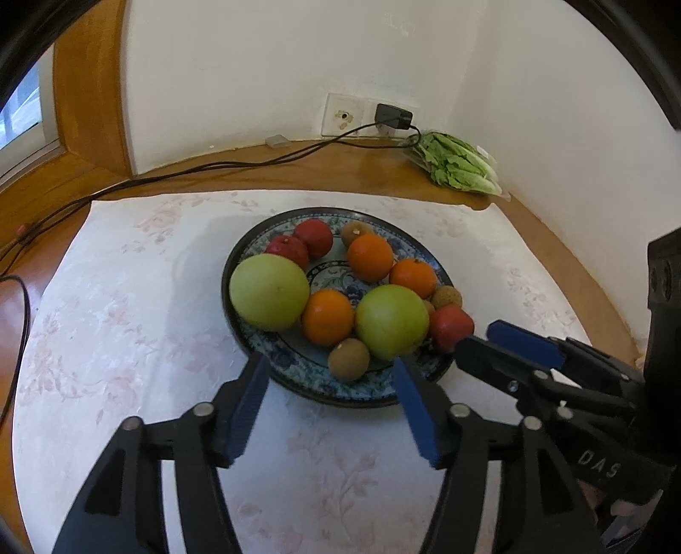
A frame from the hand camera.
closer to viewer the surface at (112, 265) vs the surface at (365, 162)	The surface at (112, 265)
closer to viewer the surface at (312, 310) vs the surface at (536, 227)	The surface at (312, 310)
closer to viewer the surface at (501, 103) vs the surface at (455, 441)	The surface at (455, 441)
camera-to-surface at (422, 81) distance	42.9 cm
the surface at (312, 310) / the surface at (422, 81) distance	61.6 cm
